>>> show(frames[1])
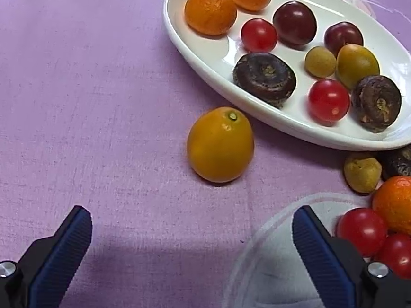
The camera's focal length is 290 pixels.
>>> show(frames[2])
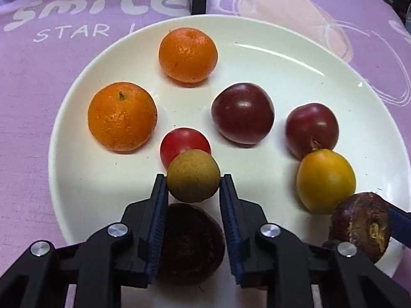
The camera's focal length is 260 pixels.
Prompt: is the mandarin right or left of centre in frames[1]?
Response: right

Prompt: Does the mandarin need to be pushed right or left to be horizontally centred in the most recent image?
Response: right

